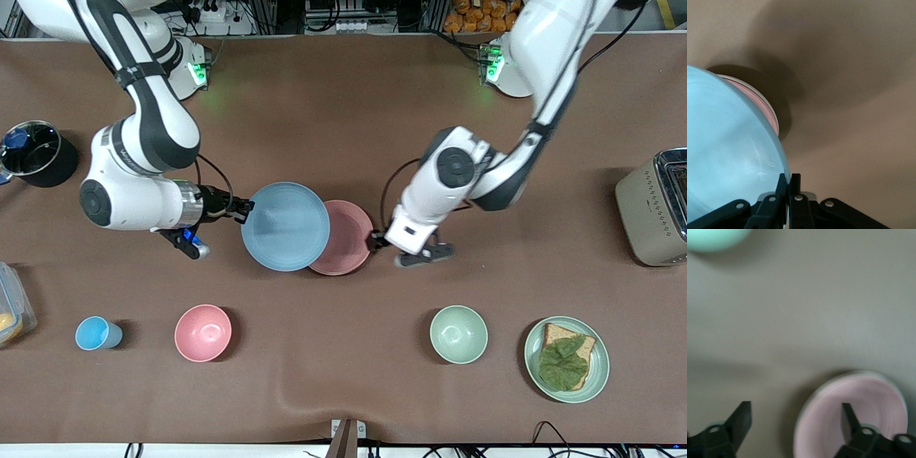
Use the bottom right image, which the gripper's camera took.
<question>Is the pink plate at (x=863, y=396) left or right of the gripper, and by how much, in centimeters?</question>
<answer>Right by 9.7 centimeters</answer>
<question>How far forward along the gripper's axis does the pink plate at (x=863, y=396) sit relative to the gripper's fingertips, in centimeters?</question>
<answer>11.9 centimeters</answer>
